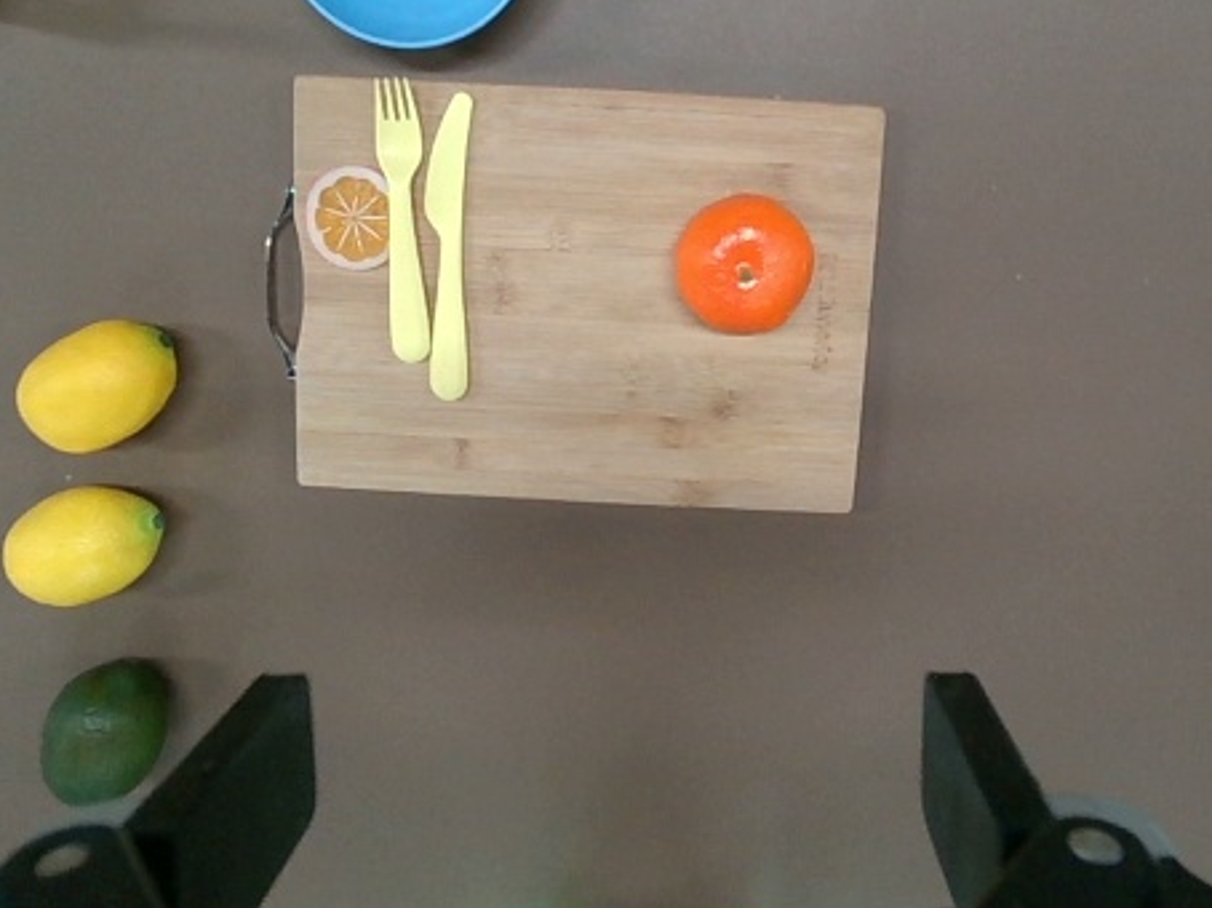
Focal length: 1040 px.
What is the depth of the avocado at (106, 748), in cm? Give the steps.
True span ~ 7.6 cm
Endpoints: (106, 663), (106, 802)
Span in pixels = 802 - 663 = 139 px
Distance from the camera = focal length * true span / span in pixels = 1040 * 7.6 / 139 = 56.9 cm
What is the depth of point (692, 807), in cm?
65.5
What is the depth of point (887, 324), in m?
0.610
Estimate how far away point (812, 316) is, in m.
0.594
